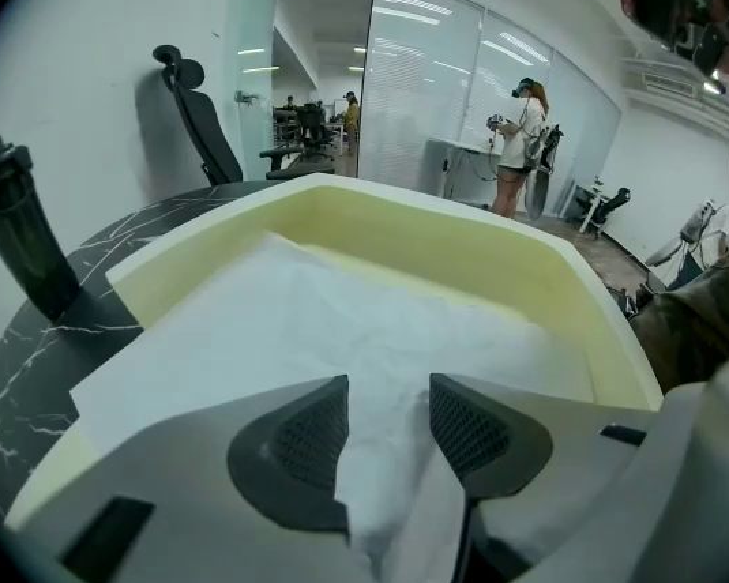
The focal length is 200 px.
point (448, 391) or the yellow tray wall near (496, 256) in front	point (448, 391)
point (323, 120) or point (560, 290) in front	point (560, 290)
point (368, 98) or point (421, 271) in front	point (421, 271)
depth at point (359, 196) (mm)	191
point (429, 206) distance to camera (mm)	178
